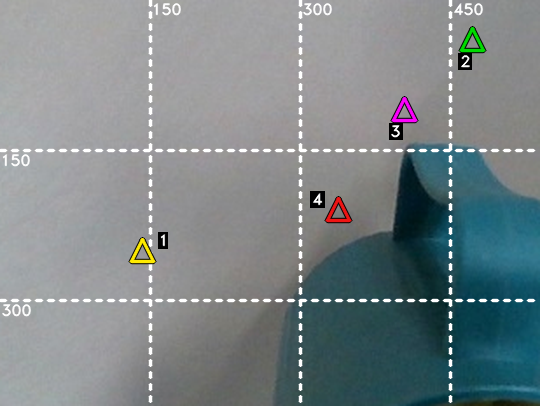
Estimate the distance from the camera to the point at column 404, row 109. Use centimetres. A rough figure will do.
27
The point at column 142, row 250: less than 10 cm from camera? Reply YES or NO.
NO
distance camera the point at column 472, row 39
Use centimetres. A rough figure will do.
26
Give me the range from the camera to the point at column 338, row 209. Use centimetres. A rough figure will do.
29
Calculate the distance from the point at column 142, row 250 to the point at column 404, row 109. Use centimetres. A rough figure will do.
13
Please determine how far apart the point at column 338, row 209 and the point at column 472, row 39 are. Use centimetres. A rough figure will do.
9
